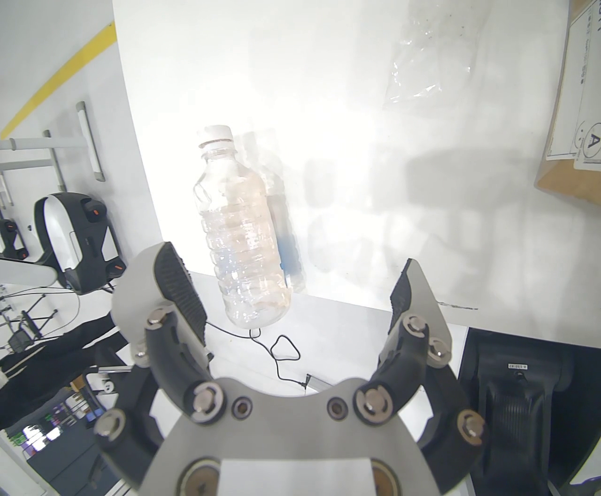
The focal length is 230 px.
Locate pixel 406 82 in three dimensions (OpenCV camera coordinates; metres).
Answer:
(0.079, -0.116, 0.148)

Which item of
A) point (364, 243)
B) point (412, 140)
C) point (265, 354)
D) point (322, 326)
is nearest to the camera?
point (412, 140)

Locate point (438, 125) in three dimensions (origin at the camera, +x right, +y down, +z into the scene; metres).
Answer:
(0.100, -0.086, 0.148)

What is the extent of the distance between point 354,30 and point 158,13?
8.50 inches

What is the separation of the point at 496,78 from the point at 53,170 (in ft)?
8.703

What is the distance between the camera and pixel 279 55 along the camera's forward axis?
0.585 feet

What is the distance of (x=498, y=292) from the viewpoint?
16.2 cm

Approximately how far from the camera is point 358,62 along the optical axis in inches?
6.16

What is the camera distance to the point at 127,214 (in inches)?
56.49

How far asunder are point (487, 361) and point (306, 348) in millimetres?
779

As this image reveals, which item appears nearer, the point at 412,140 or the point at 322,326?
the point at 412,140

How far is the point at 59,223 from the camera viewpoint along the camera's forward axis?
131.2cm

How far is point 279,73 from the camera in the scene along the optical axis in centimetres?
18.3

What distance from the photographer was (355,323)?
0.967m

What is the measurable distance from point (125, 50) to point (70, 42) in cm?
179.2

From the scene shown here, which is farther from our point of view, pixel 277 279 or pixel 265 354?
pixel 265 354

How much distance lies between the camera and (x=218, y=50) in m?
0.199
